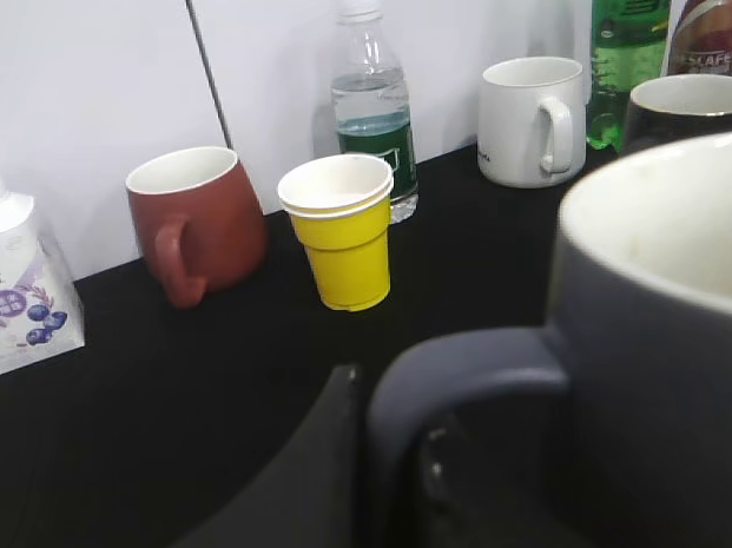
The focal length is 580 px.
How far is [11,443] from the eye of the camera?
316 millimetres

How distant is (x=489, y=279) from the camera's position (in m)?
0.373

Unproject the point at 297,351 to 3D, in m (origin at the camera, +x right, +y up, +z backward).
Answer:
(-0.040, -0.046, -0.342)

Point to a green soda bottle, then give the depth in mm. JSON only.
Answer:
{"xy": [625, 51], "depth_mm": 469}

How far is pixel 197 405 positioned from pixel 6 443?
10.3 centimetres

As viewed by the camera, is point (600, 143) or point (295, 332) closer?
point (295, 332)

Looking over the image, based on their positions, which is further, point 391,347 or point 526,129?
point 526,129

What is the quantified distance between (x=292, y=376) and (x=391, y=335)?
6.2 cm

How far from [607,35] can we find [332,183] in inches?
10.85

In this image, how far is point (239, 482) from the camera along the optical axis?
0.889ft

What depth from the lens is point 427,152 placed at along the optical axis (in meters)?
0.549

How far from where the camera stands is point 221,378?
1.095ft

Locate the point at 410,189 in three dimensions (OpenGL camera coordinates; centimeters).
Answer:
(3.5, 6.7, -45.2)

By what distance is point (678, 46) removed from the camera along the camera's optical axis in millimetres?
532

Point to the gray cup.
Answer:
(660, 345)

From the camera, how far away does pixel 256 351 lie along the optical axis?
34.8 cm

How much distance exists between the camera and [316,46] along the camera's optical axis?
0.461m

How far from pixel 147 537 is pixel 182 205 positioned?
0.199m

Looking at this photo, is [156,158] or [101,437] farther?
[156,158]
